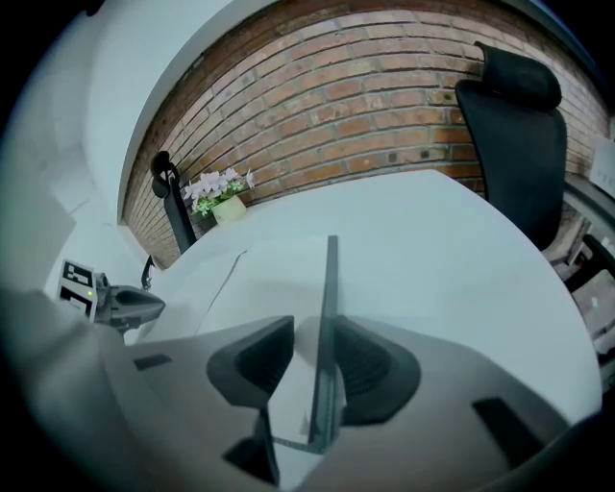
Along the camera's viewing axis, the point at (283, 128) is 40.0 centimetres out.
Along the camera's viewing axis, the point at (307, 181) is 50.3 centimetres out.
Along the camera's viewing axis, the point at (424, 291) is 11.4 centimetres out.
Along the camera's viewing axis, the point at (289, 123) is 38.7 centimetres out.
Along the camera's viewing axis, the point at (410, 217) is 18.2 centimetres out.
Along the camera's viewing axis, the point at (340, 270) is 15.2 centimetres out.
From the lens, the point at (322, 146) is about 41.7 centimetres away.
